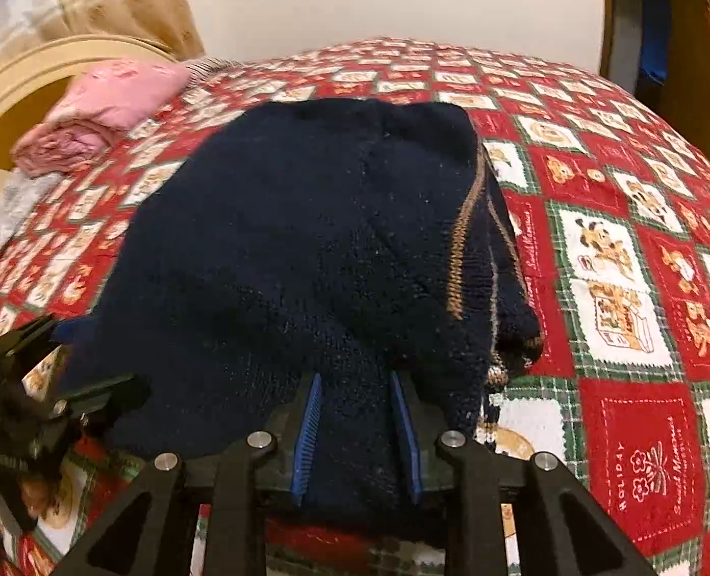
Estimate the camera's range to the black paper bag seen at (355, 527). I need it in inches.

Black paper bag not found

